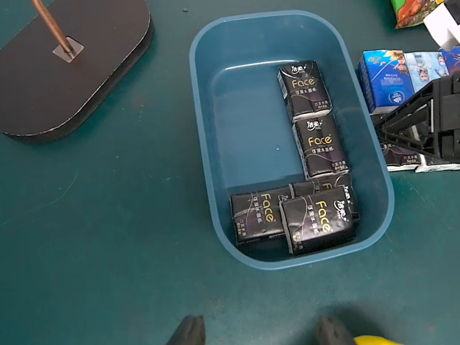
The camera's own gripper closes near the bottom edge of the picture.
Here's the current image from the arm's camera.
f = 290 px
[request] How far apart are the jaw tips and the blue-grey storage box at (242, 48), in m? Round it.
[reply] The blue-grey storage box at (242, 48) is 0.30 m away.
